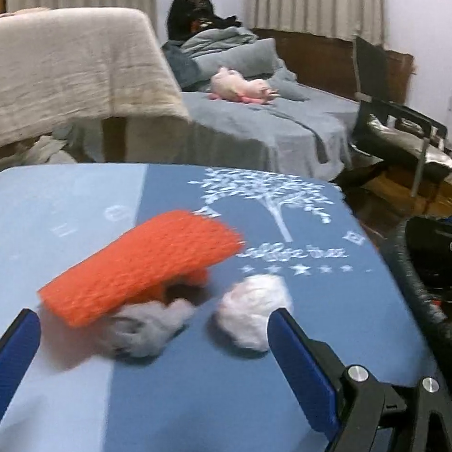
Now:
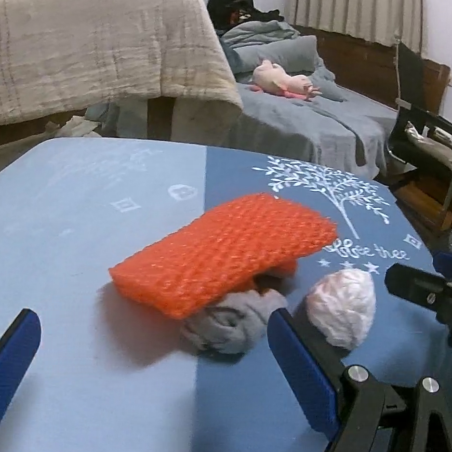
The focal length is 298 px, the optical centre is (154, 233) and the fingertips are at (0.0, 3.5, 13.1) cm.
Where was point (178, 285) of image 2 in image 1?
[72, 301]
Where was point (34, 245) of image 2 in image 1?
out of view
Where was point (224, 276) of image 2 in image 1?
[113, 291]
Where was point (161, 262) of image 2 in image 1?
[68, 281]
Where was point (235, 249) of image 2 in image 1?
[128, 267]
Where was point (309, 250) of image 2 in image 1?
[208, 262]
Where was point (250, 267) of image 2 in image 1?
[140, 281]
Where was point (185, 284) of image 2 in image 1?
[78, 300]
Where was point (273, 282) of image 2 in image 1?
[189, 291]
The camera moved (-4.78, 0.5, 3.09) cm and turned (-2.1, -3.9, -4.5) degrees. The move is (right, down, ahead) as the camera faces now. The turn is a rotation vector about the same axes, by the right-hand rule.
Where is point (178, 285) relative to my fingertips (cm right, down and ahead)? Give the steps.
Match in image 1: (72, 301)
Lens distortion: small
Without the rotation = (72, 301) rotated by (2.1, 3.9, 4.5) degrees = (89, 283)
Shift in x = 89 - 178 = -89 px
Pixels from centre = 89 - 154 = -65 px
Depth = (focal length * move right - pixels from centre * move ahead) / shift = (298 * (-4.78) - (-65) * 3.09) / (-89) = (-1424.44 - (-200.85)) / (-89) = -1223.59 / (-89) = 13.7 cm
Right of the camera = (x - centre x) * depth / focal length = (178 - 154) * 13.7 / 298 = 1.1 cm
Down from the camera = (y - centre y) * depth / focal length = (285 - 233) * 13.7 / 298 = 2.4 cm
Offset = (right, down, depth) - fingertips = (1.1, 2.4, 13.7) - (0.0, 3.5, 13.1) = (1.1, -1.1, 0.6) cm
Would the fingertips close on that exact spot? maybe
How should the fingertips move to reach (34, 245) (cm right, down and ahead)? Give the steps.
Match in image 1: out of view, so can't triangulate
Depth by eye: about 24.4 cm
Right of the camera: about -10.4 cm
Down from the camera: about 1.1 cm
Offset = (right, down, depth) - fingertips = (-10.4, 1.1, 24.4) - (0.0, 3.5, 13.1) = (-10.4, -2.4, 11.3) cm
Would the fingertips close on that exact spot? no
